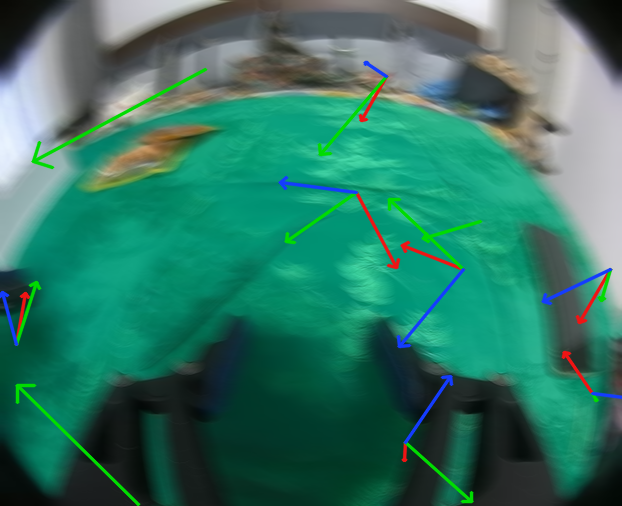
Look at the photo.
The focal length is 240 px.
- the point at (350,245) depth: 0.156 meters
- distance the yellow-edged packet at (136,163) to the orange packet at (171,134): 0.065 meters
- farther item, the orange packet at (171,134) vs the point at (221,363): the orange packet at (171,134)
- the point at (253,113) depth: 0.340 meters
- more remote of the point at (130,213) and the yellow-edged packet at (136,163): the yellow-edged packet at (136,163)
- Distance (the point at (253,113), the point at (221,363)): 0.390 meters
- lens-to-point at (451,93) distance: 0.717 meters
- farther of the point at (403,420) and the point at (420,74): the point at (420,74)
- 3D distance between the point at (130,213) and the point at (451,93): 1.162 meters
